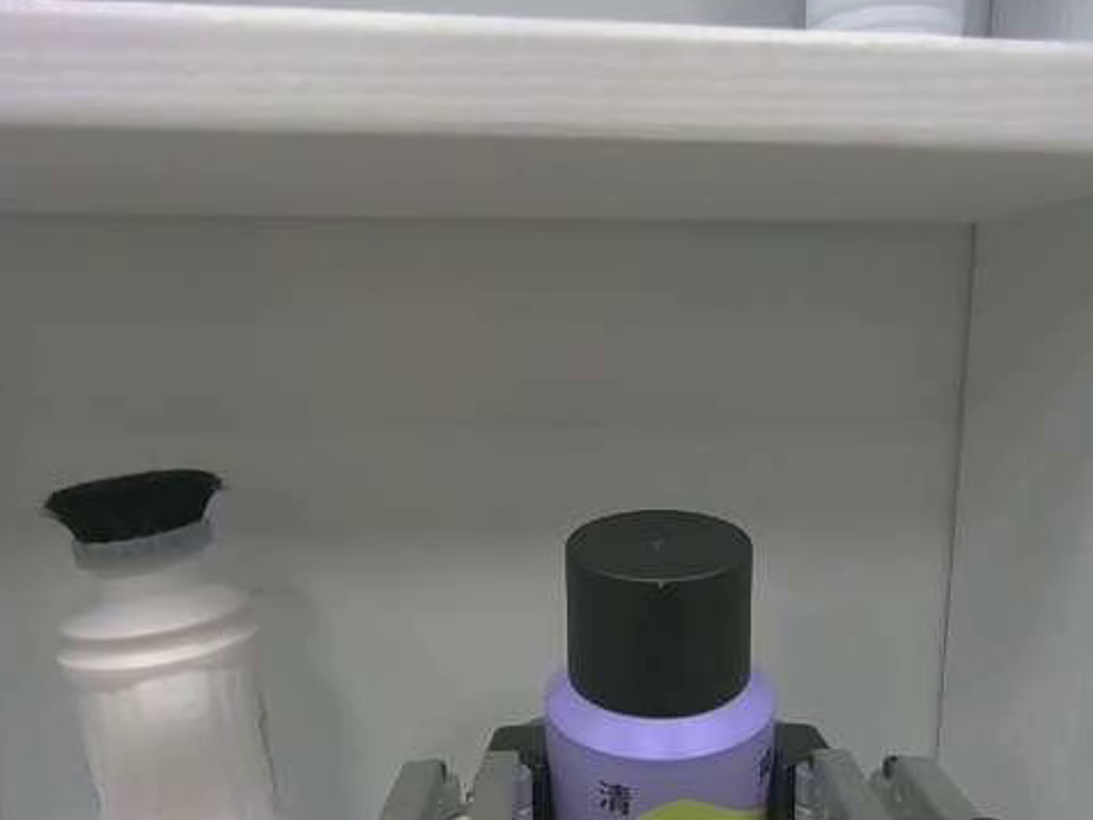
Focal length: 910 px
lens-to-slim white bottle at (157, 662) distance (mm)	180
width across the black cap at (148, 504) (mm)	12
point-to-point distance the black cap at (148, 504)–the shelf board at (10, 102) (mm)	75
closest between the black cap at (148, 504) and the shelf board at (10, 102)	shelf board
